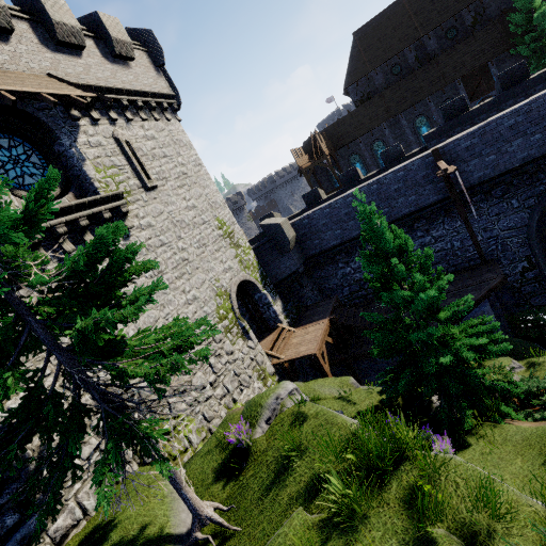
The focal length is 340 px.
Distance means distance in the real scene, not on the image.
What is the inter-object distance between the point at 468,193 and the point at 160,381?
19.0 m

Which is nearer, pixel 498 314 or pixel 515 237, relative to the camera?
pixel 498 314

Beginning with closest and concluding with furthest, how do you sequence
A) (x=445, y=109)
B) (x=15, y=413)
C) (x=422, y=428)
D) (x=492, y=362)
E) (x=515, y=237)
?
(x=15, y=413), (x=422, y=428), (x=492, y=362), (x=515, y=237), (x=445, y=109)

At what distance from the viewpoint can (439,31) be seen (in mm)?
38501

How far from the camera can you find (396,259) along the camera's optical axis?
33.2 ft

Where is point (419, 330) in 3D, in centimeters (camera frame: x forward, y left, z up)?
(1053, -436, -171)

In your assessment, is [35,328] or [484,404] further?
[484,404]

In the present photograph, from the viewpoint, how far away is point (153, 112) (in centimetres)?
1645

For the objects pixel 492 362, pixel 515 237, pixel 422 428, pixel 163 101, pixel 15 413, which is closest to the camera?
pixel 15 413

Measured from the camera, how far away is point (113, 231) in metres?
5.61

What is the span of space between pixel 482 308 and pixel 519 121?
9.03m

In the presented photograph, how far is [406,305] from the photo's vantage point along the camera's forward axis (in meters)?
10.5

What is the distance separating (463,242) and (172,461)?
18.5 m

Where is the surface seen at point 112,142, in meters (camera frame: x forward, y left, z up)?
(13.50, 6.57, 5.32)

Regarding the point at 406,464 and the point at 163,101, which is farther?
the point at 163,101

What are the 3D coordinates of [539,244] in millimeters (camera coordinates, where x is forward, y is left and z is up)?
(18872, -13923, 1490)

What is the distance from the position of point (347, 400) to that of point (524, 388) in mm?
5644

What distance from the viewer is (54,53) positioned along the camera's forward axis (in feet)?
39.6

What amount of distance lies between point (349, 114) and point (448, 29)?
1270cm

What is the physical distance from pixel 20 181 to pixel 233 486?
11031mm

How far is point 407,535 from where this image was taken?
5.13 metres

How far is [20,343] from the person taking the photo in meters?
5.39

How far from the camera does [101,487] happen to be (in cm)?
460
